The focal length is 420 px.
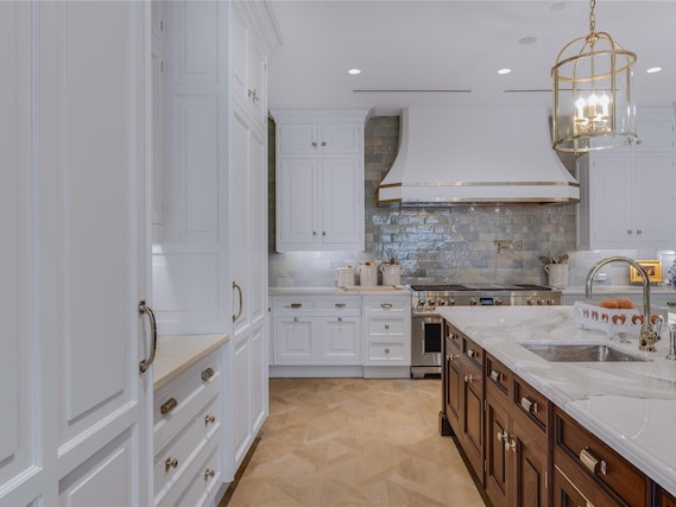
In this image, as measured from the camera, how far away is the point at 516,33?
2.91m

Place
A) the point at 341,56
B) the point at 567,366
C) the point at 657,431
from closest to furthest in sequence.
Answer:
1. the point at 657,431
2. the point at 567,366
3. the point at 341,56

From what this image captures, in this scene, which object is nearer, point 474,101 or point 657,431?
point 657,431

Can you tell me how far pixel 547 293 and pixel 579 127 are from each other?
8.52ft

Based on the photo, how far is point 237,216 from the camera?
224 centimetres

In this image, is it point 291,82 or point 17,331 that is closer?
point 17,331

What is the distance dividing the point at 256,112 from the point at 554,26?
6.86 feet

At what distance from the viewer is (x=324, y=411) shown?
11.1 feet

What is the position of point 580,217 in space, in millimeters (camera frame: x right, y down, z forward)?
(2713, -399, 4597)

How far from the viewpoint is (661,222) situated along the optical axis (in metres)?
4.32

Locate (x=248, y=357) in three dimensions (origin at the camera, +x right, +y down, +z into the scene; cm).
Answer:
(-52, 62, 250)

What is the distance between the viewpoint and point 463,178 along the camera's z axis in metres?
4.22

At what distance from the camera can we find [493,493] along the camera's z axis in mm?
1872

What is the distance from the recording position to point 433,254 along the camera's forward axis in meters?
4.75

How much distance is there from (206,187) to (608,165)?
13.8ft

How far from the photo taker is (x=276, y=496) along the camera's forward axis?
2.23m

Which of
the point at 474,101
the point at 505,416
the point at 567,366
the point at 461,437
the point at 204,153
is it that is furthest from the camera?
the point at 474,101

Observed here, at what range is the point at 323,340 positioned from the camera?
422cm

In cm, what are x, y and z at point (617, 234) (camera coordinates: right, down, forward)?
(296, -20, 434)

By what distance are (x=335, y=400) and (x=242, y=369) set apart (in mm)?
1494

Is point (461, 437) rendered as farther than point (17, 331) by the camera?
Yes

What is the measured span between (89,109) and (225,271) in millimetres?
1230

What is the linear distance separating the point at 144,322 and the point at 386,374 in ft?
11.2
